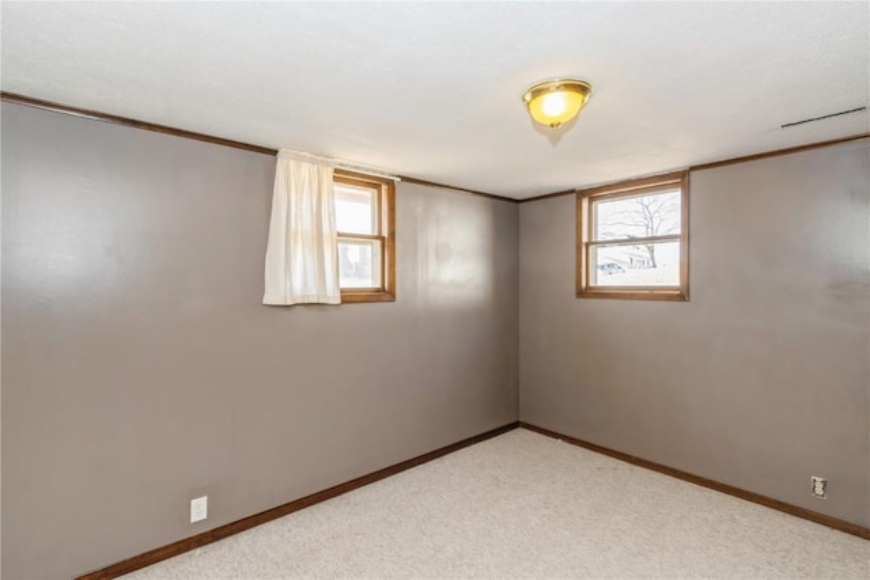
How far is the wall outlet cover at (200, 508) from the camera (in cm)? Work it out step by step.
Endpoints: (198, 497), (198, 522)
Physical size ≈ 14.6 cm
Size in the image = 522 − 497 = 25 px
Focal length ≈ 430 px
Depth = focal length × physical size / size in the image = 430 × 14.6 / 25 = 251.1 cm
